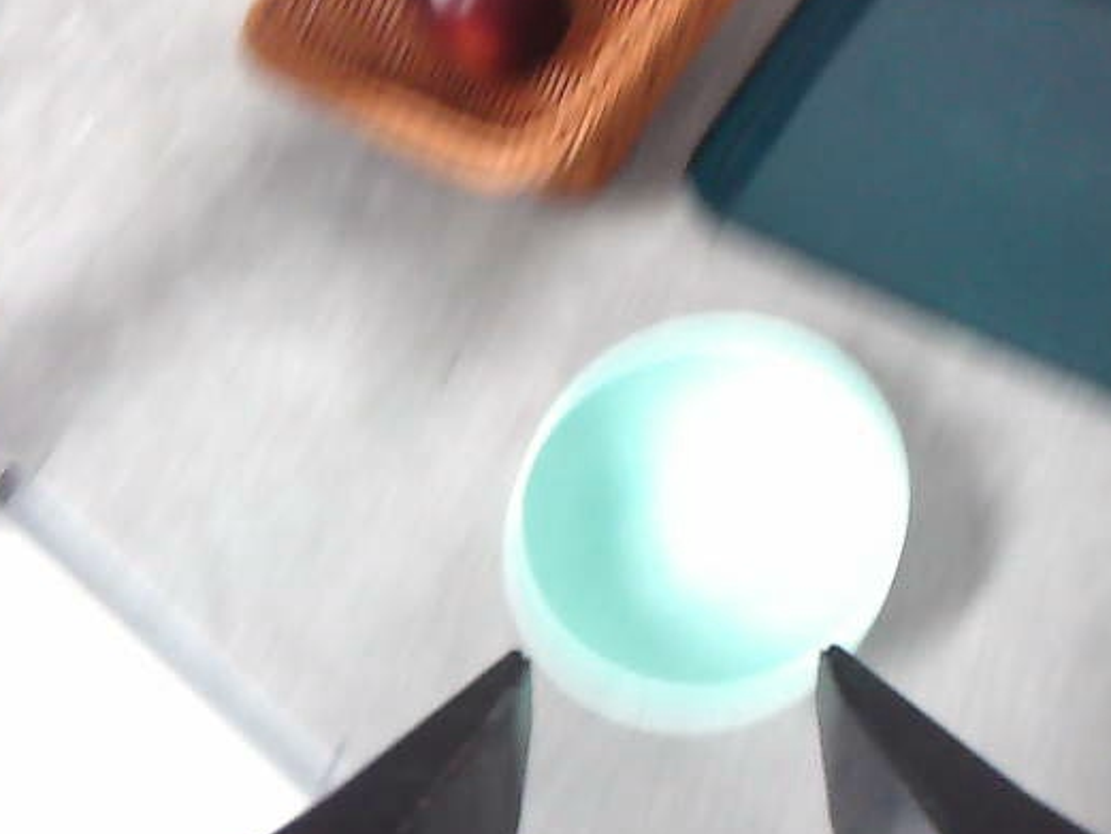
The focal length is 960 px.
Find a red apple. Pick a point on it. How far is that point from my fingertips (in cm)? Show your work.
Where the fingertips would meet: at (677, 680), depth ~ 12.3 cm
Red apple: at (493, 5), depth ~ 39.5 cm
Forward = object depth - fingertip depth = 39.5 - 12.3 = 27.2 cm
Right of the fingertips ~ -7.3 cm
Down from the fingertips ~ -21.1 cm
Straight-line distance = sqrt(forward**2 + right**2 + down**2) = sqrt(27.2**2 + (-7.3)**2 + (-21.1)**2) = 35.2 cm
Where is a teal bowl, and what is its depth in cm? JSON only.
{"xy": [706, 521], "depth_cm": 32.2}
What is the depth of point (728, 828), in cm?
30.1
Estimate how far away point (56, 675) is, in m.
0.404
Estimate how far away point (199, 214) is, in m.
0.475
